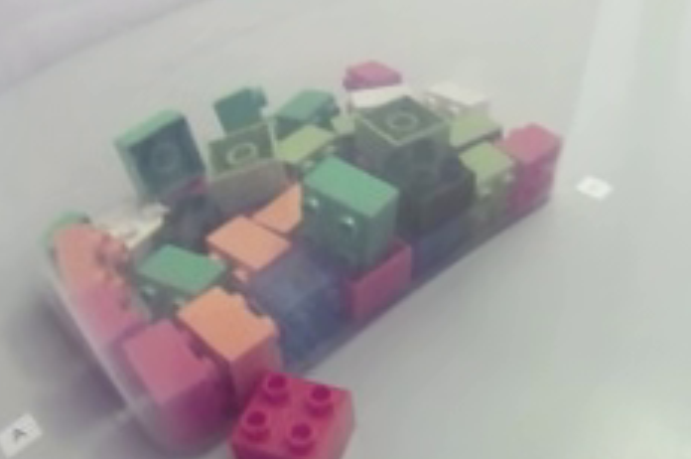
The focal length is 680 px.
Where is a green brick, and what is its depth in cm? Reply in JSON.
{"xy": [346, 225], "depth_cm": 22.2}
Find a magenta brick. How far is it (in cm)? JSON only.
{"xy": [293, 424], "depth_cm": 21.2}
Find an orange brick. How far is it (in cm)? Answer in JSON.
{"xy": [233, 332], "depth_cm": 21.1}
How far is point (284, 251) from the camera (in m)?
0.208
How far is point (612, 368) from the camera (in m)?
0.251
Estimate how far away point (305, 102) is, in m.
0.175
